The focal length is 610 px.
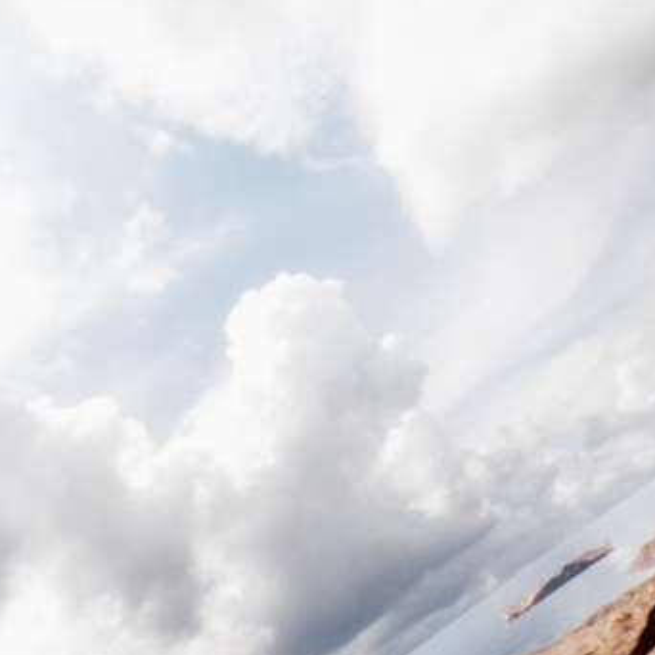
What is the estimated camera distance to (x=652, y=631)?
54598 millimetres

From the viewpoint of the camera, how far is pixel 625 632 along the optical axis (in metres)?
56.7

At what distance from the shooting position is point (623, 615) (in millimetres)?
60561

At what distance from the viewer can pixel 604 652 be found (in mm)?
55974
